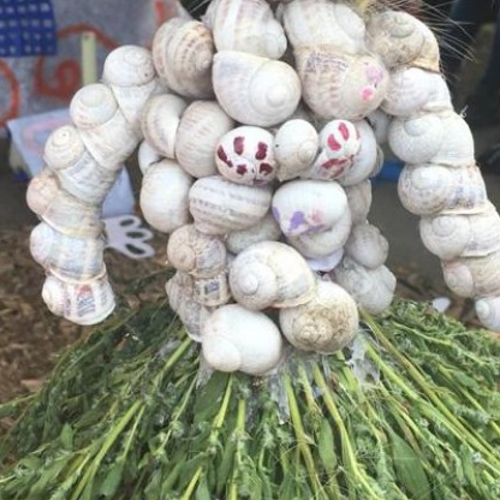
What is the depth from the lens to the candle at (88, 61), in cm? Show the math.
Edge pixels: (89, 31), (88, 84)
Physical size across the line of sight ≈ 18.1 cm
Apparent size = √((89 − 88)² + (84 − 31)²) = 53 px
Focal length ≈ 980 px
Distance from the camera = focal length × physical size ÷ apparent size = 980 × 18.1 ÷ 53 = 334.7 cm
